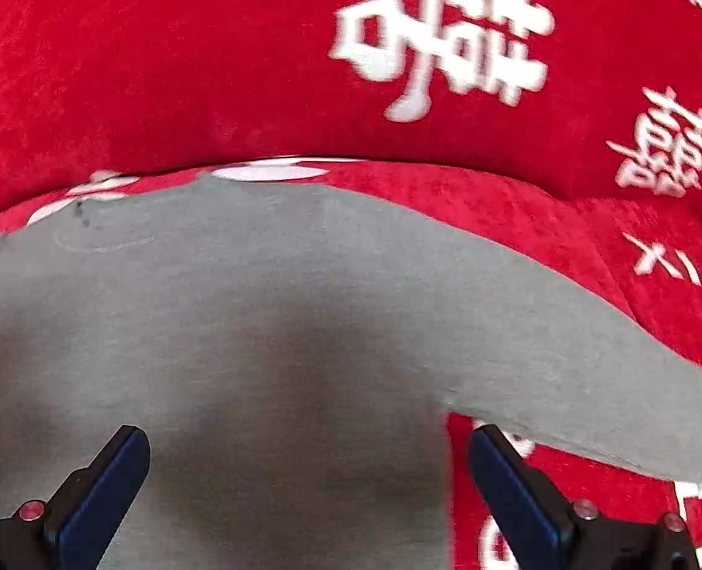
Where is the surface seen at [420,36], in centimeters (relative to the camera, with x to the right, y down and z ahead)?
(6.1, -20.0, 25.3)

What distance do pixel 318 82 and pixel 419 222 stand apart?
14.0cm

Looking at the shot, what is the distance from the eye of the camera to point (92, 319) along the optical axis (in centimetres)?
19.4

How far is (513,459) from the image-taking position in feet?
0.278

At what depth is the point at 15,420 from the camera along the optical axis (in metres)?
0.140

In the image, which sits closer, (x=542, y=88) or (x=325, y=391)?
(x=325, y=391)

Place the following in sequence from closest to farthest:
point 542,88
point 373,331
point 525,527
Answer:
point 525,527, point 373,331, point 542,88

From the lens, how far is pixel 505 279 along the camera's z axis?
0.234m

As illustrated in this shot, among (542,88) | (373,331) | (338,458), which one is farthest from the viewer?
(542,88)

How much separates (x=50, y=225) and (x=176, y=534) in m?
0.302

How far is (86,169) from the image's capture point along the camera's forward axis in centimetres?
31.3

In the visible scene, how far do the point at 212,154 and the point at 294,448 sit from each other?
11.10 inches

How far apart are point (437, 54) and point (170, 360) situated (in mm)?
295

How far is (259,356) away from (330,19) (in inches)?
9.96

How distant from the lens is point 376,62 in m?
0.266

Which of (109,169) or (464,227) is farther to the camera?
(109,169)

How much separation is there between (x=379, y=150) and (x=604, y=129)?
25.8 centimetres

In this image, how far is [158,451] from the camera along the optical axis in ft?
0.472

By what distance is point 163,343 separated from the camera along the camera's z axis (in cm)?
18.5

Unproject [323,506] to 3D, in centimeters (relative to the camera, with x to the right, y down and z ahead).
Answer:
(-0.9, 8.9, 13.4)

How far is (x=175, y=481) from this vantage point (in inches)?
5.33

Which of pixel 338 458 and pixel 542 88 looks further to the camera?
pixel 542 88

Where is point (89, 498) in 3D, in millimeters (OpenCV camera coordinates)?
(-57, 47, 60)
